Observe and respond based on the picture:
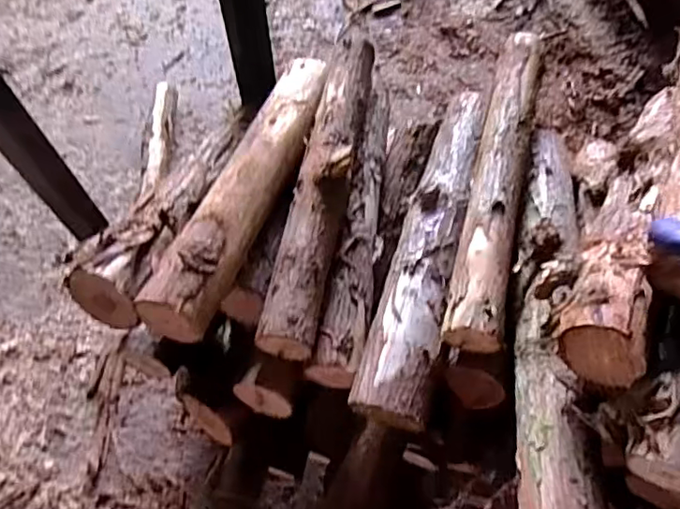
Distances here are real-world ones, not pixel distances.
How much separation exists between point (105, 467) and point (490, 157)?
109.8 cm

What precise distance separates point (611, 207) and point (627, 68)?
4.752 ft

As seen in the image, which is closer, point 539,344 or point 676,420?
point 676,420

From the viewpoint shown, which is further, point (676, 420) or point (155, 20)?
point (155, 20)

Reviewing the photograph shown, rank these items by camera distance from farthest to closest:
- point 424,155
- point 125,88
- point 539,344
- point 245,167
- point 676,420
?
point 125,88 → point 424,155 → point 245,167 → point 539,344 → point 676,420

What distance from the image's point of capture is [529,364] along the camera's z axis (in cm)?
61.7

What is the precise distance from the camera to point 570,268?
0.631 metres

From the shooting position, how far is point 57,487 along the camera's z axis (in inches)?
50.81

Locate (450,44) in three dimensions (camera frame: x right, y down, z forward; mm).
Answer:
(367, -700, 1931)

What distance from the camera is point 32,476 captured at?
1292 mm

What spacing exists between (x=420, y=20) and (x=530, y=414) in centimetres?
170.7

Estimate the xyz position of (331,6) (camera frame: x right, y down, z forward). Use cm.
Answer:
(-3.1, -86.8, 202.4)

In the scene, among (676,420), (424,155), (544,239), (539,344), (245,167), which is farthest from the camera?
(424,155)

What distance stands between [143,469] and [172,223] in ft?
2.625

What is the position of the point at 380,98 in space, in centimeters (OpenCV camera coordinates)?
(6.6, -25.4, 94.4)

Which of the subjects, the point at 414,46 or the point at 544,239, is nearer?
the point at 544,239

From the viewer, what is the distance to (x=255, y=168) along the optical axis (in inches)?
30.36

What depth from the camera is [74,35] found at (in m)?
1.967

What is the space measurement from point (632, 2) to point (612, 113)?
1.824ft

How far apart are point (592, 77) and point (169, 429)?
1.622 m

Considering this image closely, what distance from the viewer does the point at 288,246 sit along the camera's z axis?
739 millimetres

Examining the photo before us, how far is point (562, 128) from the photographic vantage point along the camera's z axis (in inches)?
68.74

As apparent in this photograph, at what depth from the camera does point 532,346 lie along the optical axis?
0.628 meters
